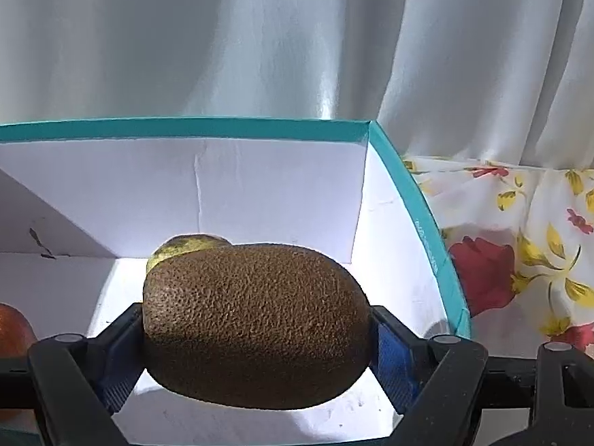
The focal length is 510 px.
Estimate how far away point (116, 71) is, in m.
0.40
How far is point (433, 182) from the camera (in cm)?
41.7
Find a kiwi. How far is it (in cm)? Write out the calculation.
Position in the image: (247, 325)
Edge pixels: (143, 326), (370, 326)
Apparent span = 370 - 143 = 227 px
Actual span ≈ 5.5 cm
Distance from the camera = focal length × actual span / apparent span = 510 × 5.5 / 227 = 12.4 cm
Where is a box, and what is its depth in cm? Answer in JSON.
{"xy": [46, 217], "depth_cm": 33.0}
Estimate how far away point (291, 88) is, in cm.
40.9
